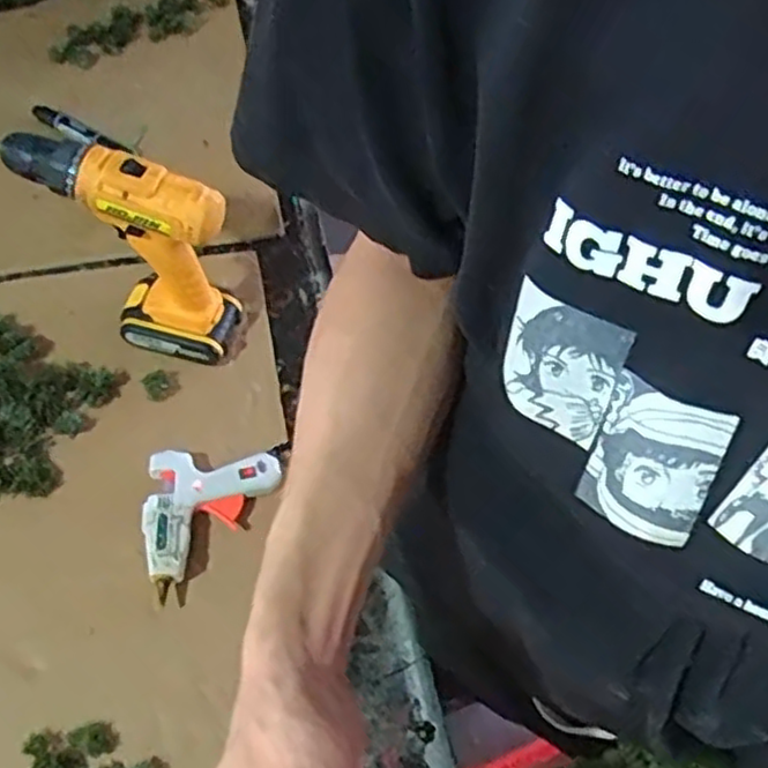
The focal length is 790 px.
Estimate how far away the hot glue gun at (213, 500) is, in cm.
69.0
